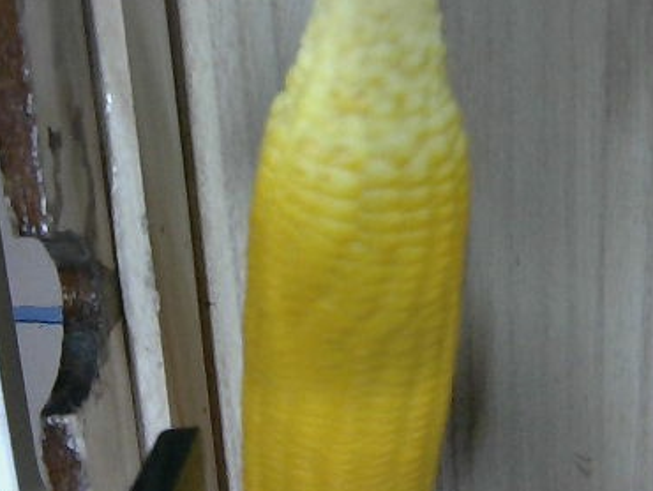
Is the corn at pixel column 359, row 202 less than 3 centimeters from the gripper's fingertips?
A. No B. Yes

A

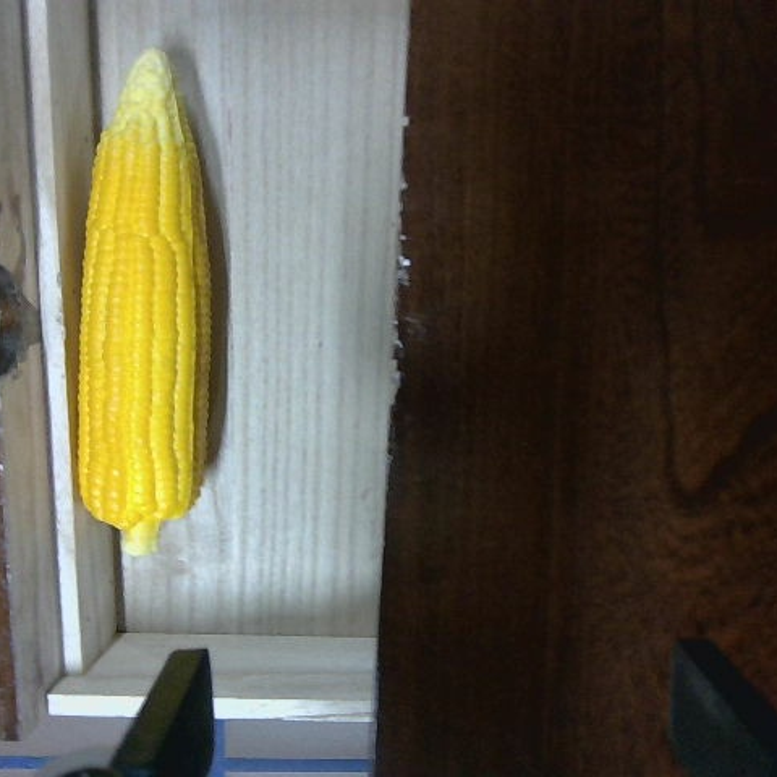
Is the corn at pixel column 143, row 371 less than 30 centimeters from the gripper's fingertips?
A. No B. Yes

B

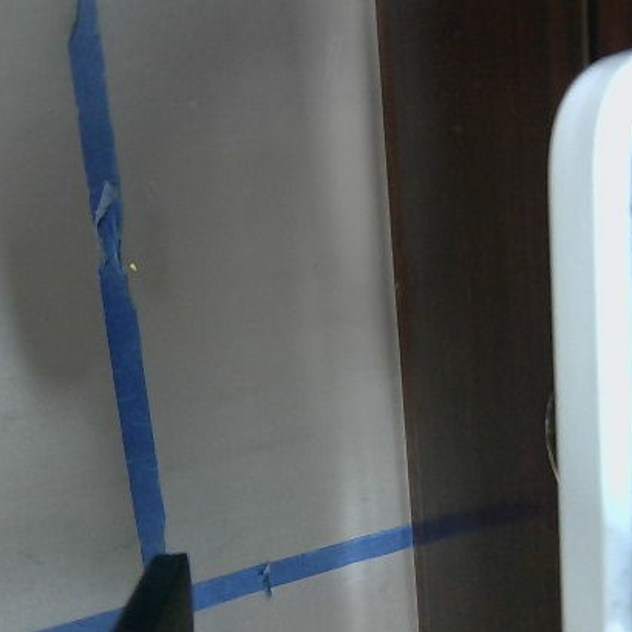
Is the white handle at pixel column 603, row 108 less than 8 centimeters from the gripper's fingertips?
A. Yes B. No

B

